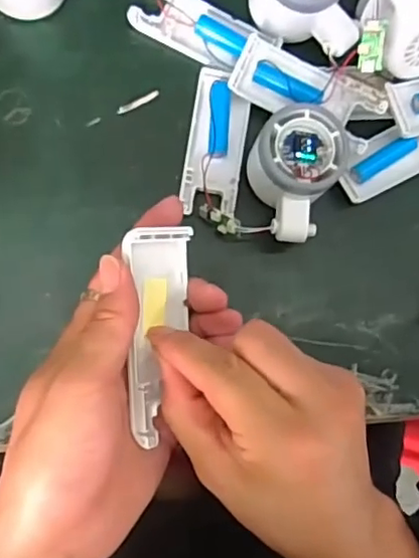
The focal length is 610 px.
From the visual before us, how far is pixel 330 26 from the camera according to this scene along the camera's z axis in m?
0.438

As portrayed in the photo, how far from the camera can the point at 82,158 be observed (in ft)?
1.386

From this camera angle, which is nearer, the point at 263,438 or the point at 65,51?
the point at 263,438

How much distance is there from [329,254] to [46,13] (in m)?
0.260

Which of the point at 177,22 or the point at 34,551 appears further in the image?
the point at 177,22

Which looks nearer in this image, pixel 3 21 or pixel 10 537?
pixel 10 537

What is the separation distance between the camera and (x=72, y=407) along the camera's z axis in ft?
0.783

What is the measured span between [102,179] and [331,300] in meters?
0.183

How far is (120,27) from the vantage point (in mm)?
442

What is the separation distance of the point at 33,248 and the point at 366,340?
9.43 inches

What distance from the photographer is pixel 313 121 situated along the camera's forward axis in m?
0.399

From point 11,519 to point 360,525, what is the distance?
0.158m

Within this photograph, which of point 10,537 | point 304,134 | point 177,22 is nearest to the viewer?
point 10,537

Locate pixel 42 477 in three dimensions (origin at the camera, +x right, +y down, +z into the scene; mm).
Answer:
(-66, 79, 234)

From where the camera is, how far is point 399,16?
40.8 cm

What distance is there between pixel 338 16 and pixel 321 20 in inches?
0.46

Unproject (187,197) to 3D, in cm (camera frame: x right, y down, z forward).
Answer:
(-1.5, -5.5, 42.1)

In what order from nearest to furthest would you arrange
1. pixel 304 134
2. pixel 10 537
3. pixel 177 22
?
pixel 10 537
pixel 304 134
pixel 177 22

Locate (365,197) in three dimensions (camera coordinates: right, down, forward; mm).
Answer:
(110, -57, 437)

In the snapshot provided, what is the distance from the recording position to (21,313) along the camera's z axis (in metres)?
0.401

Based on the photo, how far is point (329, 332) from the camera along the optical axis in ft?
1.400

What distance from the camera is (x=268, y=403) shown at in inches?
9.62

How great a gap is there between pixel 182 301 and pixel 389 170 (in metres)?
0.216
